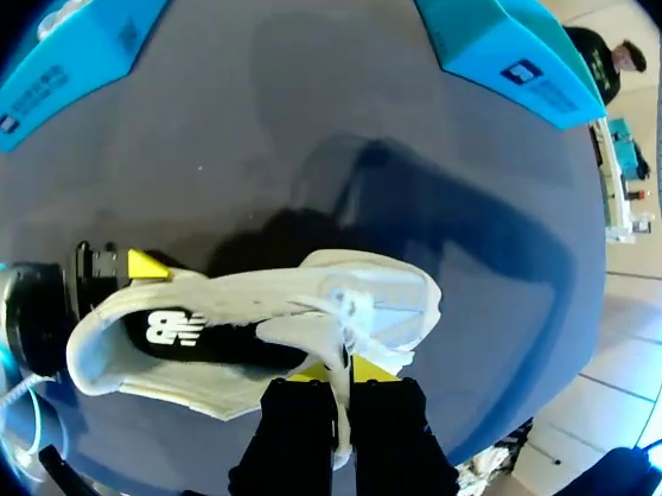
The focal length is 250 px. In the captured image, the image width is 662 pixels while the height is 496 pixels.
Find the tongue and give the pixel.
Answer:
(336, 351)

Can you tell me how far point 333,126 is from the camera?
0.743 ft

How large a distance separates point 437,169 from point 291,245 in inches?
6.99

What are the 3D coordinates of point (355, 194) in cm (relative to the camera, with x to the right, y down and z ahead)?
(2.3, -5.1, 23.1)

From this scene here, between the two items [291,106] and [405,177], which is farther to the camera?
[405,177]

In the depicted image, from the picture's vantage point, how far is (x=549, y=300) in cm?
30.6

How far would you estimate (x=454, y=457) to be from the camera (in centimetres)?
26.9

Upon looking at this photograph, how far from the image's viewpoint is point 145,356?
15.1cm

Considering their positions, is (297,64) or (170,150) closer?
(170,150)

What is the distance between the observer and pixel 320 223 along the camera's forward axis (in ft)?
0.739

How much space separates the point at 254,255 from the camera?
0.701ft

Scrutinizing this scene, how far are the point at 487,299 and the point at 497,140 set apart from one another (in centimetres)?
22.5

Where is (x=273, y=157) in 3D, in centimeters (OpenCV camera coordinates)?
(-5.3, -8.4, 21.5)

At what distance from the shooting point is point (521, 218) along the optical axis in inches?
11.14

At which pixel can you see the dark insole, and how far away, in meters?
[223,341], 0.167 meters

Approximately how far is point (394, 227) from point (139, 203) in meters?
0.256

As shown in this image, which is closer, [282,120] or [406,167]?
[282,120]

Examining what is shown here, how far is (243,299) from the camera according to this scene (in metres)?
0.148

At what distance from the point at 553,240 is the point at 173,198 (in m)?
0.543
